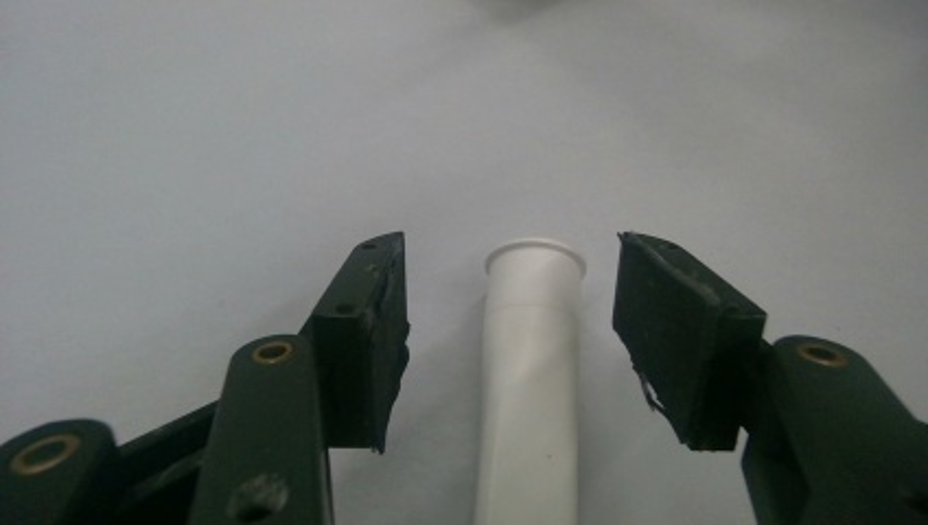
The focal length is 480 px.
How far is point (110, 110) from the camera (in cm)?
17.4
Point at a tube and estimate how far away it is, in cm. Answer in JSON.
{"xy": [530, 383], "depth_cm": 10.0}
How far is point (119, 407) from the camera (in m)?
0.116
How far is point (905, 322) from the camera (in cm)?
14.0
